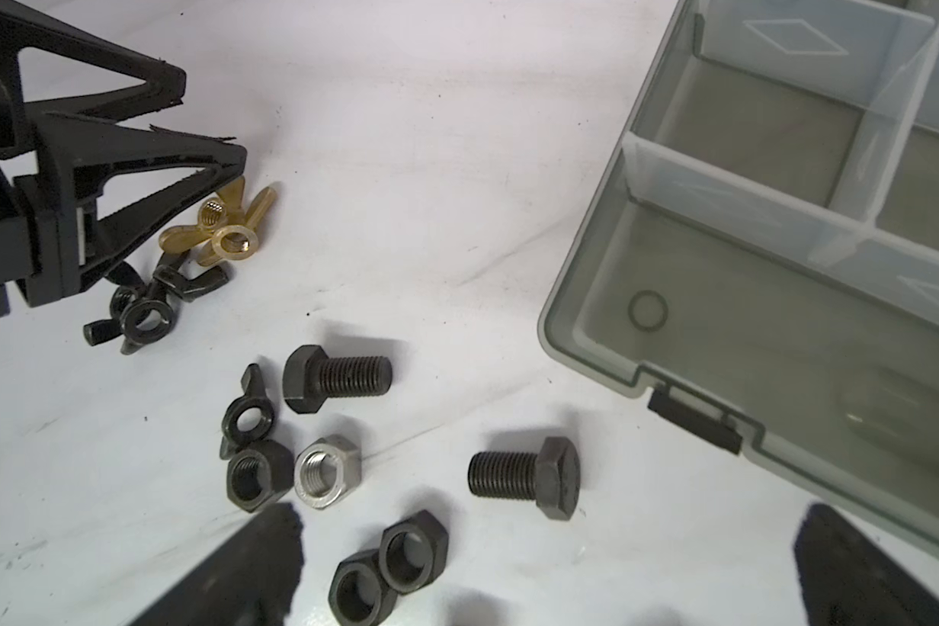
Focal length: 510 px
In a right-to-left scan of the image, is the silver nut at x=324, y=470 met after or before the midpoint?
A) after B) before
A
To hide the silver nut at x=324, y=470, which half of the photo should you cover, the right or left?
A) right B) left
B
